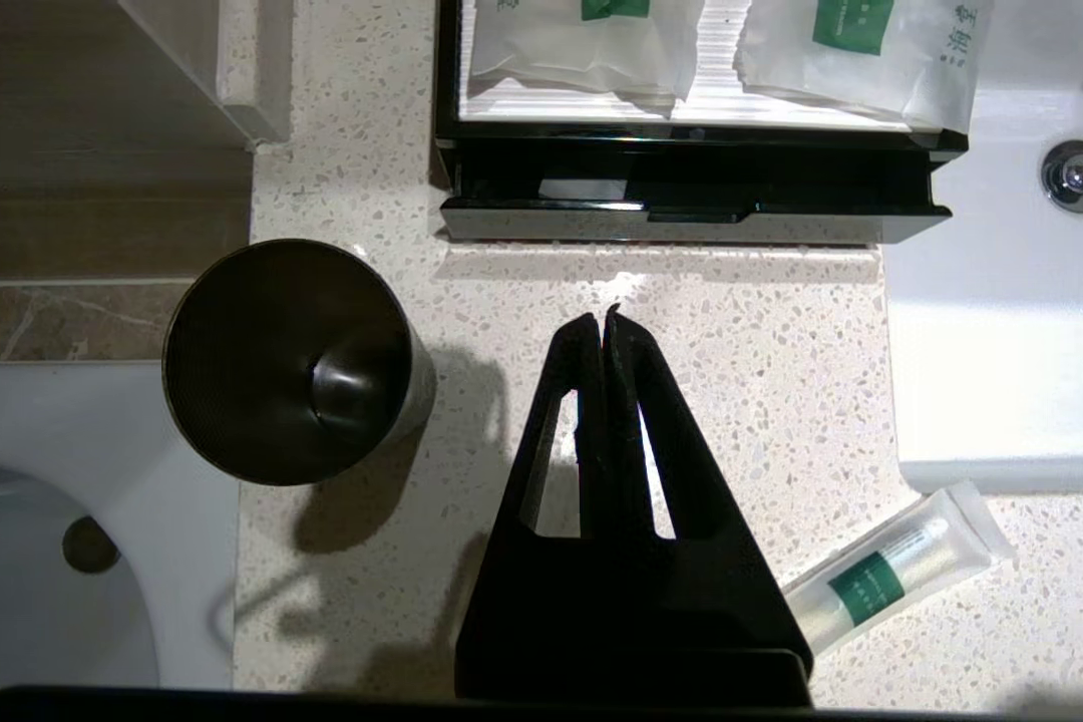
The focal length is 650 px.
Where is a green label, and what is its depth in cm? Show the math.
Pixel: (864, 585)
Edges: (844, 603), (893, 570)
Size in pixels = √((893 − 844)² + (603 − 570)²) = 59 px
Real size ≈ 2.8 cm
Distance from the camera = focal length × real size / size in pixels = 650 × 2.8 / 59 = 30.8 cm
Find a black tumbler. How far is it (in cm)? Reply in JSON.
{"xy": [299, 374], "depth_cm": 29.4}
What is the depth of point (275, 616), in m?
0.300
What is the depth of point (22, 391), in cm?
54.0
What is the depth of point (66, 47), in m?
0.253
